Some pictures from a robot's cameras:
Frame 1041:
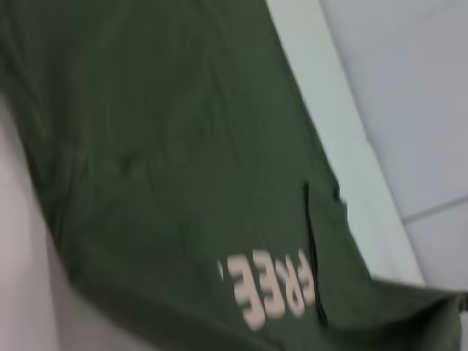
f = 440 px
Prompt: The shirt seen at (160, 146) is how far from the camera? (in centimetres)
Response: 34 centimetres.

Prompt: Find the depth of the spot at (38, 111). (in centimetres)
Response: 26 centimetres.

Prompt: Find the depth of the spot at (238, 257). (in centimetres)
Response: 37 centimetres.

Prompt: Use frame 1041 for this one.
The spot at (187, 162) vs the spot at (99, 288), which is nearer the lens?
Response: The spot at (99, 288).

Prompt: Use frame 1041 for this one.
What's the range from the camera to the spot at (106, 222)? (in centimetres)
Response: 26 centimetres.

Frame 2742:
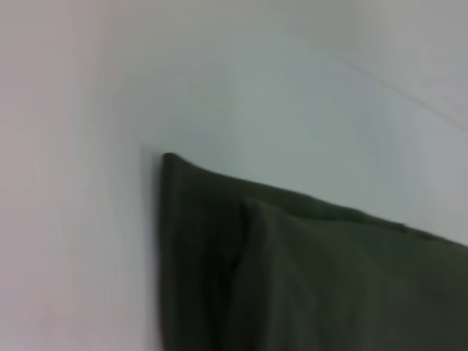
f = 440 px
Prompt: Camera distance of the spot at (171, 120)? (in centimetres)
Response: 30 centimetres.

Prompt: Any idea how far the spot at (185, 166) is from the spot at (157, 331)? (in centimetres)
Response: 10 centimetres.

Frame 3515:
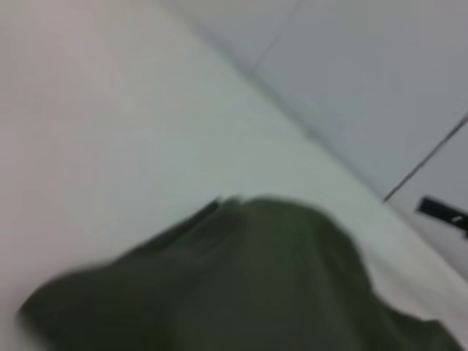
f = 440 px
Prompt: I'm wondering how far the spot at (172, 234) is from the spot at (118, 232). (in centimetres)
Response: 5 centimetres.

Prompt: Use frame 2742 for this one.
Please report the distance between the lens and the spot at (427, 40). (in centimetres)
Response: 69 centimetres.

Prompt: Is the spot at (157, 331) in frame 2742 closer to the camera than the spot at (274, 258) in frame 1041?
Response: Yep.

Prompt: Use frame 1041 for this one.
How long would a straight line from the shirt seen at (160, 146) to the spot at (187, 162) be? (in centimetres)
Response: 3 centimetres.

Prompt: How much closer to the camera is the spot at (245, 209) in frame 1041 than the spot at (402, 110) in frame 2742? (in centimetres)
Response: 14 centimetres.

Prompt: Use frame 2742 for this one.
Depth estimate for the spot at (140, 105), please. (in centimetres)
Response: 28 centimetres.

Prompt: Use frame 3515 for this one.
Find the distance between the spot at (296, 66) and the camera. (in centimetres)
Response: 86 centimetres.

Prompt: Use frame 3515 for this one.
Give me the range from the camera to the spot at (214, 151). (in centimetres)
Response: 53 centimetres.

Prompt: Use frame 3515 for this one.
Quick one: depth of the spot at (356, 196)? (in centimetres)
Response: 72 centimetres.

